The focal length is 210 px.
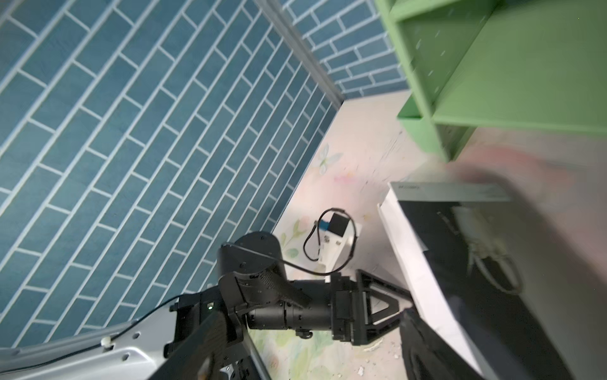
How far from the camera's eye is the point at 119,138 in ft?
1.507

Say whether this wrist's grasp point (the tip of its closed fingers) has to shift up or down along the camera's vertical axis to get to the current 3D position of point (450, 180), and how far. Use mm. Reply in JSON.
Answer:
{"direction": "up", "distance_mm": 81}

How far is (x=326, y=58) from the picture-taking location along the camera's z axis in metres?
0.652

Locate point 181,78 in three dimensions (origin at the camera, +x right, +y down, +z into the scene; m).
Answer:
(-0.299, -0.265, 0.503)

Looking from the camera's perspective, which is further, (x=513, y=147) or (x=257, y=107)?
(x=257, y=107)

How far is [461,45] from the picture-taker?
1.010ft

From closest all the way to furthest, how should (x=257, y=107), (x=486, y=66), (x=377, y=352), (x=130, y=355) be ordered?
(x=130, y=355) → (x=486, y=66) → (x=377, y=352) → (x=257, y=107)

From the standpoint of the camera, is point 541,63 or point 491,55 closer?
point 541,63

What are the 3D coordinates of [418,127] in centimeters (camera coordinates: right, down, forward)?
(18.4, -11.2, 35.9)

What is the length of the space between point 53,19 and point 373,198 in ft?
2.191

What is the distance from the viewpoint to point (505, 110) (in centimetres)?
24.8

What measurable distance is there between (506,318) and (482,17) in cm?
37.4

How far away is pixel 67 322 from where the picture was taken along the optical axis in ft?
1.555

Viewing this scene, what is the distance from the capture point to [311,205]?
23.61 inches

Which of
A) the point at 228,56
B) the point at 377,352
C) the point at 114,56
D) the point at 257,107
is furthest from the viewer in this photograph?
the point at 257,107

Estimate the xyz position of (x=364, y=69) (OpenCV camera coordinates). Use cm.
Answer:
(16.0, -34.5, 61.1)

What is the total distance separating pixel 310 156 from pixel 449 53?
0.507 m

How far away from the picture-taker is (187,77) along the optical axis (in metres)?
0.510

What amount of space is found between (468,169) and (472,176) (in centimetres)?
1.5

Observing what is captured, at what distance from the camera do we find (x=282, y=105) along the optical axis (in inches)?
26.22

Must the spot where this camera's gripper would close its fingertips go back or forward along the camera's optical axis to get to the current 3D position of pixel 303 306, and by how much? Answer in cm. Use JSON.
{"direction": "forward", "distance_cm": 13.9}

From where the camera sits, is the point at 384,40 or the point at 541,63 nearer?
the point at 541,63

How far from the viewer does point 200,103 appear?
21.10 inches

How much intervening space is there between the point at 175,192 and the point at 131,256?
0.566ft

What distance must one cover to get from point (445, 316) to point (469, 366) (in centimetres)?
16.4

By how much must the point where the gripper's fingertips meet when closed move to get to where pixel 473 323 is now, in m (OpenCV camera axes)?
(0.149, 0.053, 0.097)

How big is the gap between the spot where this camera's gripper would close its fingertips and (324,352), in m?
0.368
